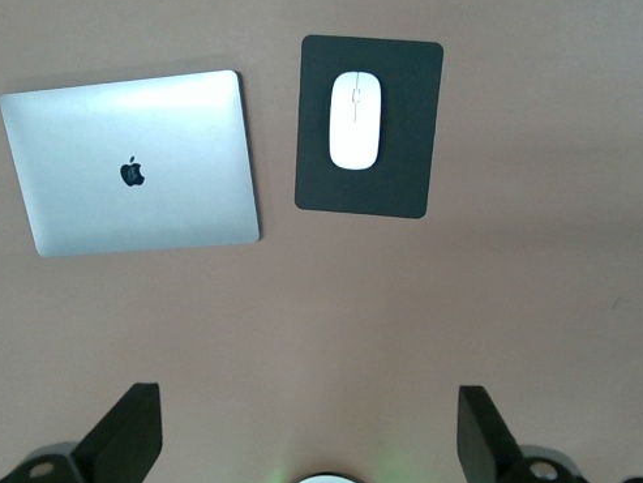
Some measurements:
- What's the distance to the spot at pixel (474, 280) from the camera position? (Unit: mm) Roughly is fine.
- 642 millimeters.
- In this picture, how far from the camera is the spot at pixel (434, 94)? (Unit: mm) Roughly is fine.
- 581 millimeters.
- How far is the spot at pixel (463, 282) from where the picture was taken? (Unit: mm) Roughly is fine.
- 644 millimeters.
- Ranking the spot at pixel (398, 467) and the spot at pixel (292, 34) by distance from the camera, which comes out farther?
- The spot at pixel (398, 467).
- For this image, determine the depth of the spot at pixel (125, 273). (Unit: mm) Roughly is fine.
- 686 millimeters.
